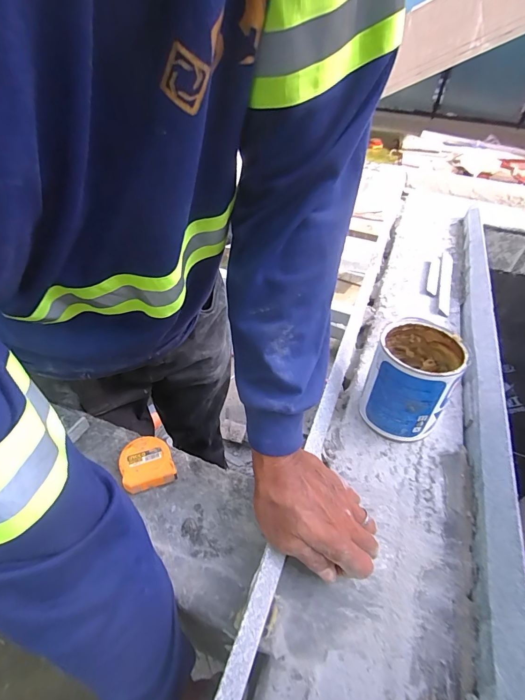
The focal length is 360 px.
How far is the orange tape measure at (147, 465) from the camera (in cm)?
42.1
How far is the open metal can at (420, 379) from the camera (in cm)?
46.7
